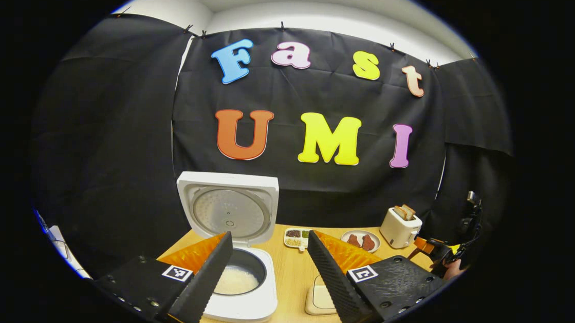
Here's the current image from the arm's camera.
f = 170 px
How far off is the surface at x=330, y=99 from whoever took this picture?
0.772 meters
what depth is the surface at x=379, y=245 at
0.529 meters
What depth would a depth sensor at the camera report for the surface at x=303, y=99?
0.777 meters
